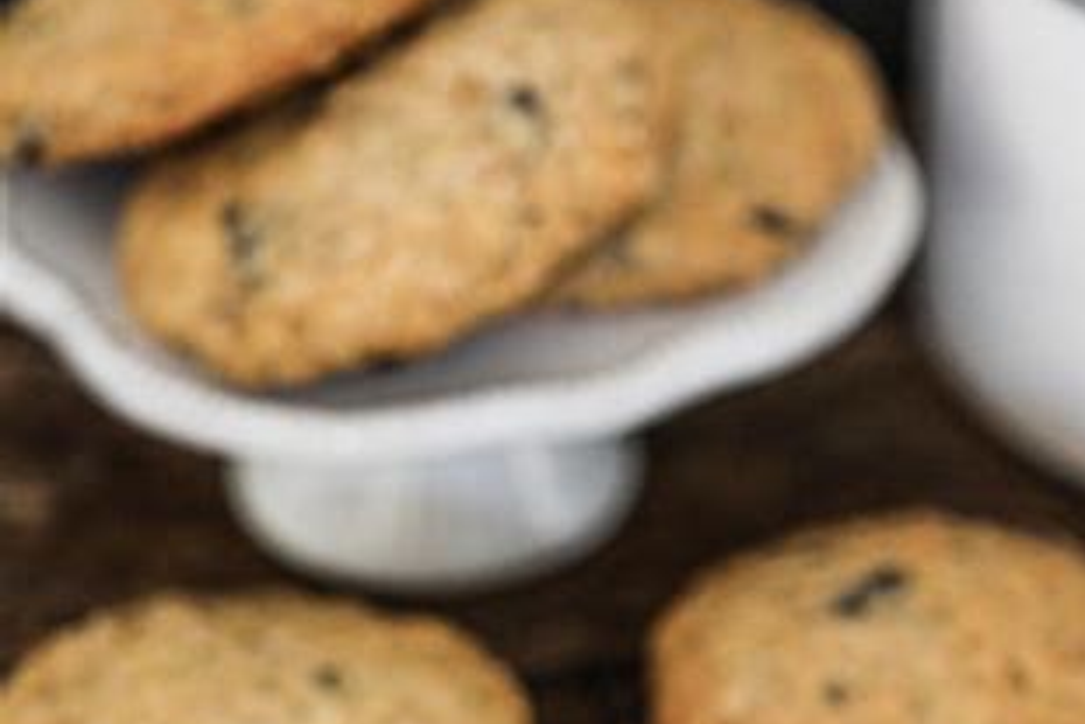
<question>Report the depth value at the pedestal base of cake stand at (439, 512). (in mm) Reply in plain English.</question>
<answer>The range from the camera to the pedestal base of cake stand at (439, 512) is 879 millimetres.</answer>
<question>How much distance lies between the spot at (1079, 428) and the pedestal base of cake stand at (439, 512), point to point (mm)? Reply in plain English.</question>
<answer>The distance separating the spot at (1079, 428) and the pedestal base of cake stand at (439, 512) is roughly 107 millimetres.</answer>
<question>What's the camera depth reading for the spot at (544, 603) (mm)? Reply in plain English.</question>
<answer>The depth of the spot at (544, 603) is 886 millimetres.</answer>
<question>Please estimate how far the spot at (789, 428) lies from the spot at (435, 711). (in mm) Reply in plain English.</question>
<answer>A straight line from the spot at (789, 428) to the spot at (435, 711) would be 151 millimetres long.</answer>
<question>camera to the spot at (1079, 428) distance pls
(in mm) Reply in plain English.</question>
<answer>In this image, the depth of the spot at (1079, 428) is roughly 898 millimetres.</answer>
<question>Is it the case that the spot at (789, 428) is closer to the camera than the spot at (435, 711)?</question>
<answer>No</answer>
